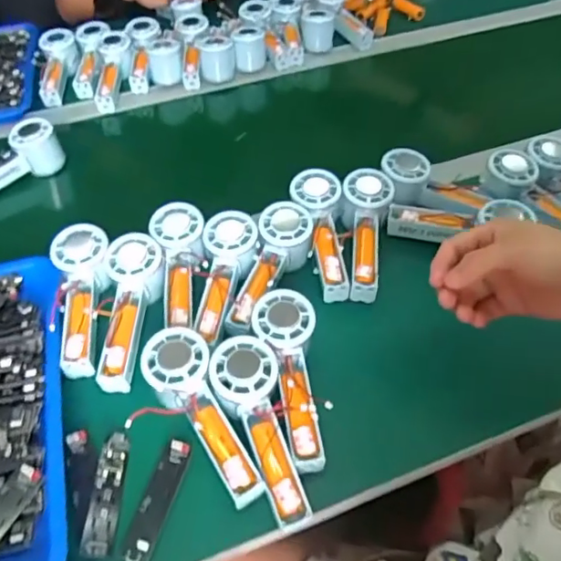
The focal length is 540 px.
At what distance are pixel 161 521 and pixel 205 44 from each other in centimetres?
68.7

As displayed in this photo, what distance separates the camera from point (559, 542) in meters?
0.393

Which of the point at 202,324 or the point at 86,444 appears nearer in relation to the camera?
the point at 86,444

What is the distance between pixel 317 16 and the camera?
87.1cm

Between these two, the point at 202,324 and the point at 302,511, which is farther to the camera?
the point at 202,324

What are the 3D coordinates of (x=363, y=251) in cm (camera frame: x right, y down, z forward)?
(8.8, -3.5, 57.2)

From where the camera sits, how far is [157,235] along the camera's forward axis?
55.3 centimetres

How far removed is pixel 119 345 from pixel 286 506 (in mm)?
206

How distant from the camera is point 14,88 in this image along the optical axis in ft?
2.583

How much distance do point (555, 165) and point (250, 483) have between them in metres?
0.496

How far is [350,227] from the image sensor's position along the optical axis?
614 millimetres

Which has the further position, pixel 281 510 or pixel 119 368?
pixel 119 368

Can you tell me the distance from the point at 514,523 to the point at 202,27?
31.49 inches

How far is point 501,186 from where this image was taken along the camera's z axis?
618 millimetres

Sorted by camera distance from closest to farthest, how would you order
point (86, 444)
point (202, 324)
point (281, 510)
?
point (281, 510) < point (86, 444) < point (202, 324)

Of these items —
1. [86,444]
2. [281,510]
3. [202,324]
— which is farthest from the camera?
[202,324]

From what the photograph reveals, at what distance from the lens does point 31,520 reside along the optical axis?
1.387ft

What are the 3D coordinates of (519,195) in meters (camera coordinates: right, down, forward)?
(0.272, -0.101, 0.611)

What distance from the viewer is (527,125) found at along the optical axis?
1537mm

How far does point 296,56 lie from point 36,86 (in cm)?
41.2

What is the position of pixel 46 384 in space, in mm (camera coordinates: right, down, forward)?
(-209, 89, 483)

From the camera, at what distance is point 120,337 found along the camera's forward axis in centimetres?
50.6

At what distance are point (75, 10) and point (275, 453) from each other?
1.023m
